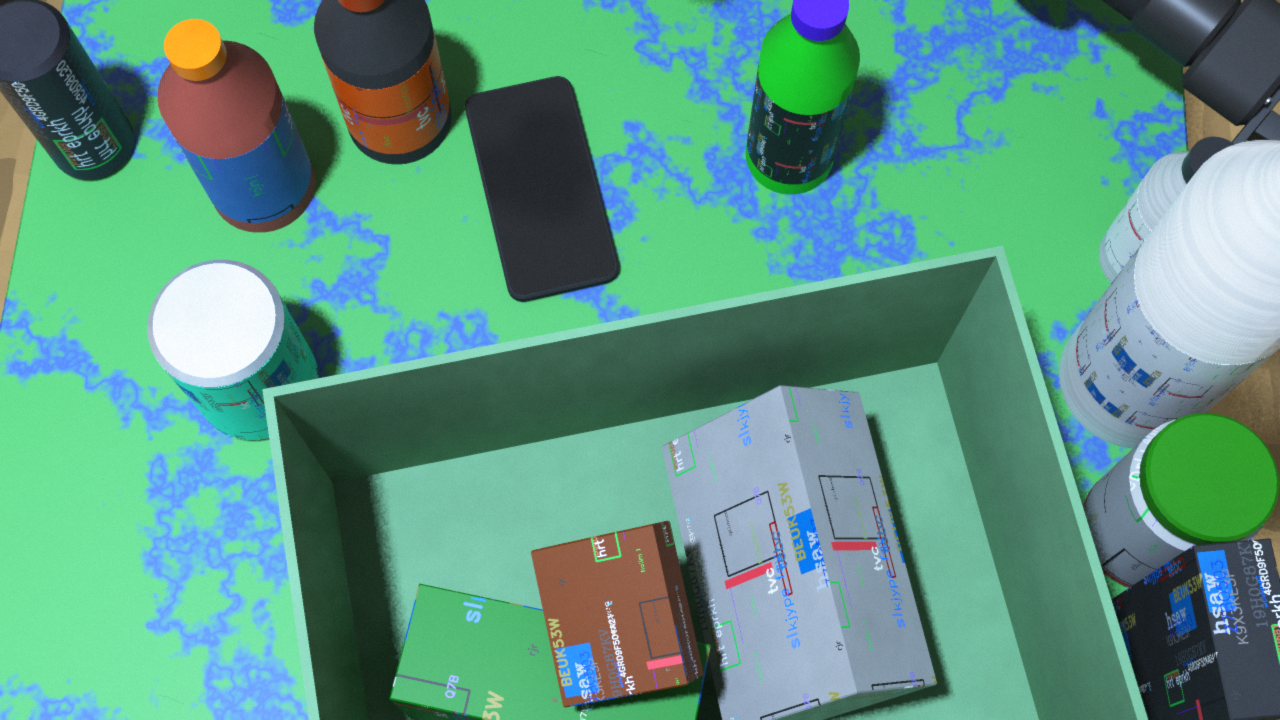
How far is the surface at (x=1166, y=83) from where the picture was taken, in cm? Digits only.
104.6
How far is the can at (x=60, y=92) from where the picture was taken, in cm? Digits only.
91.9
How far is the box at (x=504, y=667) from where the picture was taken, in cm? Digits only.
83.0
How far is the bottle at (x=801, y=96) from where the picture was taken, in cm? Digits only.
89.9
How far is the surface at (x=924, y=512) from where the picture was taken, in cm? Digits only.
94.8
